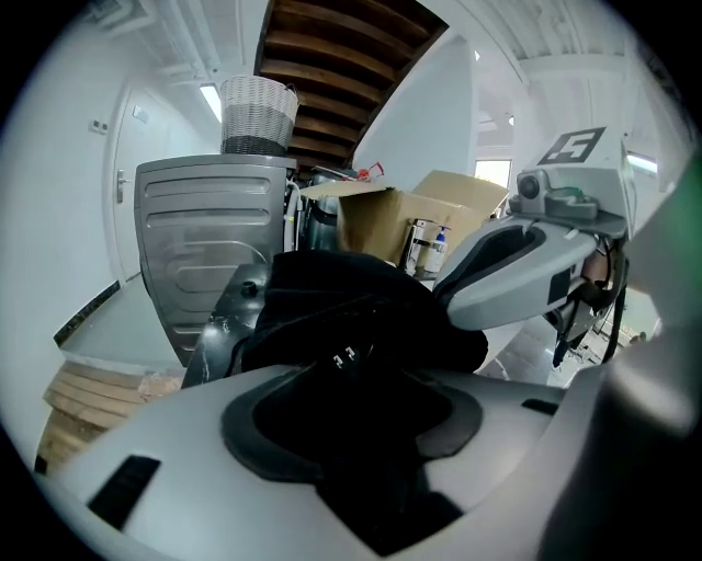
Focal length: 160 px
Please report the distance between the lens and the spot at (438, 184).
93.6 centimeters.
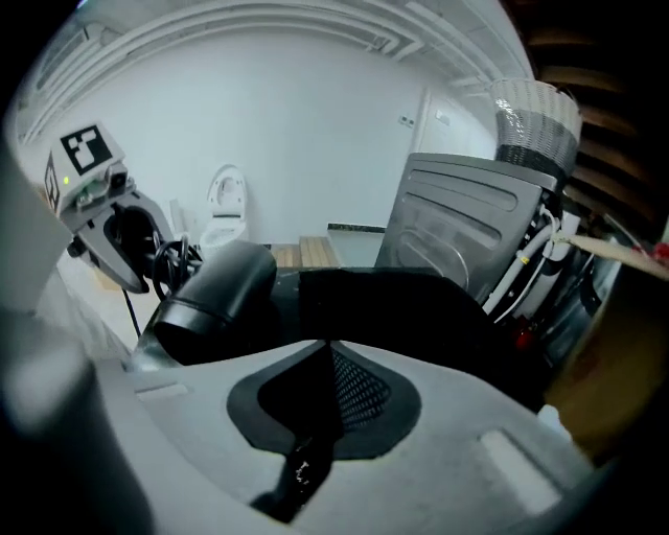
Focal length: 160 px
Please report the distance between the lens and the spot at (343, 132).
140.8 centimeters.
